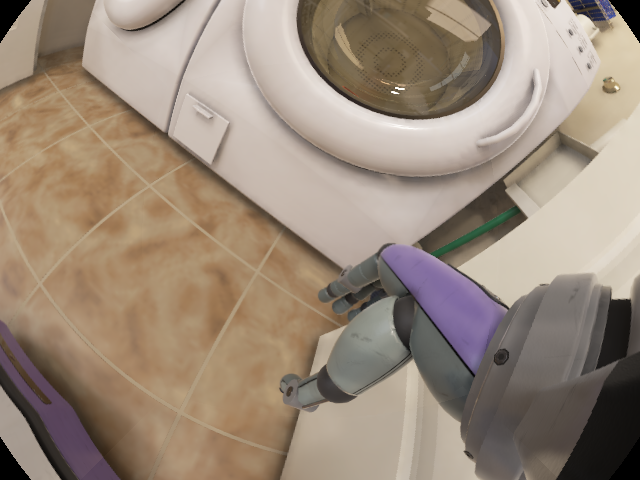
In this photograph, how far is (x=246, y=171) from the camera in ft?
1.628

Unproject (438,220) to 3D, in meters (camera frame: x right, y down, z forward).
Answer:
(0.258, -0.042, 0.445)

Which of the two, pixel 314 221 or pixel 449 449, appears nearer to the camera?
pixel 449 449

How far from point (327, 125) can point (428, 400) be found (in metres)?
0.413

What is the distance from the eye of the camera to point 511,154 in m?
0.309

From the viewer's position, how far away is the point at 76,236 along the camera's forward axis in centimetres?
24.2

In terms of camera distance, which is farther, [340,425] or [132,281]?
[132,281]

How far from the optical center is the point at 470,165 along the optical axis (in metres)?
0.327

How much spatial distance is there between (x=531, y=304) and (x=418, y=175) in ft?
1.264

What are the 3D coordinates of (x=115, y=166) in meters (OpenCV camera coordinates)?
(-0.480, -0.172, 0.357)

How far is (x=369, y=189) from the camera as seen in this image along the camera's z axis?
1.464 feet

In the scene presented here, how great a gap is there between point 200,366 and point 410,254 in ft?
1.206

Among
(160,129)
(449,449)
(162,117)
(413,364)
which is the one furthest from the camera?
(160,129)

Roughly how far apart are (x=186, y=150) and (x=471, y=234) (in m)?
0.789

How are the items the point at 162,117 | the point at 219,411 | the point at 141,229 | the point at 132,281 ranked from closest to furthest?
the point at 219,411, the point at 132,281, the point at 141,229, the point at 162,117

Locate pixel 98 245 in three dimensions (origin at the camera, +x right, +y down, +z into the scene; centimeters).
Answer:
(-40.2, 1.0, 27.1)

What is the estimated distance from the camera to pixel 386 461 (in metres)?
0.153

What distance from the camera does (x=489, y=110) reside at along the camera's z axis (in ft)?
0.820

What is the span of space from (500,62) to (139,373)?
755mm

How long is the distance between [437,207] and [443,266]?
0.405 metres

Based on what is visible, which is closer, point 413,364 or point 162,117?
point 413,364

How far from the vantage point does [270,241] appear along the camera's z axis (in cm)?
54.6

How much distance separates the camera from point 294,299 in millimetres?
494
